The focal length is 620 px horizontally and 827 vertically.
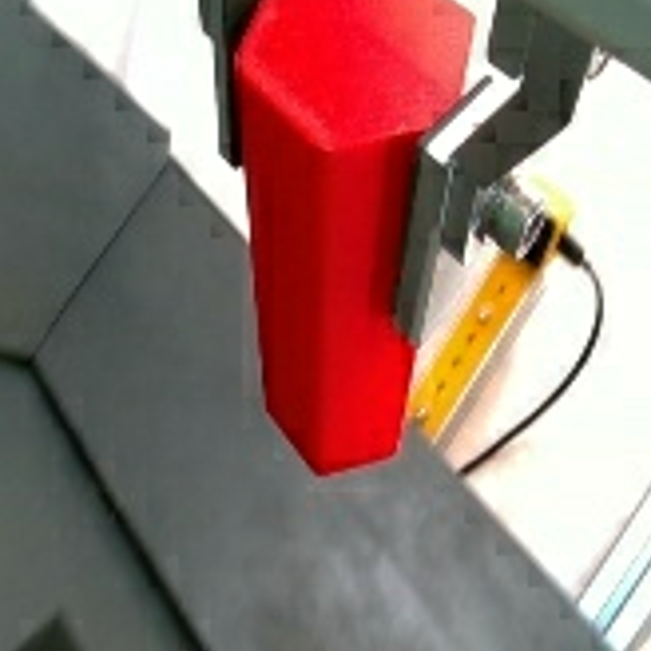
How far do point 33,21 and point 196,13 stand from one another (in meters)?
0.344

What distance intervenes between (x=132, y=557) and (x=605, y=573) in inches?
13.21

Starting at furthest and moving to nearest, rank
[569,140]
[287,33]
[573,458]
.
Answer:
[569,140], [573,458], [287,33]

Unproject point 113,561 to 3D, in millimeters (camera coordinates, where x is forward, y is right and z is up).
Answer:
(366, -128, -107)

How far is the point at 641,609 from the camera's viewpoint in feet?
1.453

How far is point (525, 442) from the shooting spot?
53.6 cm

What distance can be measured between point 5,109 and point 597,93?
0.492 m

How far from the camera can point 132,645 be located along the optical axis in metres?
0.327

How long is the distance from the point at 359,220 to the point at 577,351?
0.469 metres

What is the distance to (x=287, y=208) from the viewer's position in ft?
0.416

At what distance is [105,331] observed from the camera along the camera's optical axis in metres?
0.471

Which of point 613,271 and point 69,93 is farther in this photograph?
point 613,271

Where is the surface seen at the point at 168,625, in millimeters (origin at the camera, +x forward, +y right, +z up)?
(362, -93, -134)

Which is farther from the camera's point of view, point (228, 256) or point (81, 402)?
point (228, 256)

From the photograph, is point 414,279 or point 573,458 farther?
point 573,458

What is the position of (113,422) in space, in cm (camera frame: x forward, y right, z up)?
(42.7, -14.9, -5.1)

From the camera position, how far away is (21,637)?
0.274m

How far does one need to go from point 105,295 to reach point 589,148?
1.397ft

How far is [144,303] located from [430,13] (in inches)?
15.81

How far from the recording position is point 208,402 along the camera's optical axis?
45.1cm

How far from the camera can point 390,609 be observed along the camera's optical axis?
1.266 ft

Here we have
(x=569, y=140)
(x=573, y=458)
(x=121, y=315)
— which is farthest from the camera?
(x=569, y=140)

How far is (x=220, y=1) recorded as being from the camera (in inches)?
5.08
